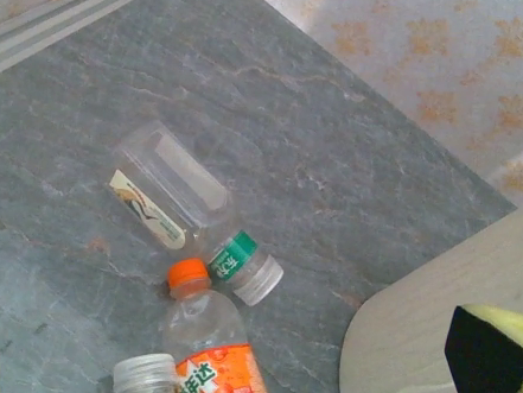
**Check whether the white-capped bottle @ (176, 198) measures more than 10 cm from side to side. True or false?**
False.

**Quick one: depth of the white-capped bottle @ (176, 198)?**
About 13.9 in.

